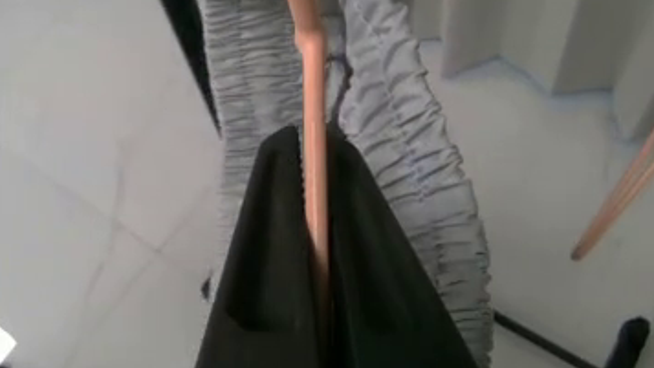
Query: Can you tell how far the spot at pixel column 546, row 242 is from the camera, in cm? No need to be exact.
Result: 123 centimeters.
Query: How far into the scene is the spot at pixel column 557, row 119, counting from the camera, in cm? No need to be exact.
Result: 136 centimeters.
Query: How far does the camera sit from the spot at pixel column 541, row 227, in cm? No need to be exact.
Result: 124 centimeters.
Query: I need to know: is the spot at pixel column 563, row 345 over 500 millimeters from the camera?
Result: Yes.
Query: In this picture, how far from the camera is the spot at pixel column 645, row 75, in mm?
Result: 1168 millimeters.
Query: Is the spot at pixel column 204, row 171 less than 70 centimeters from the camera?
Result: No.
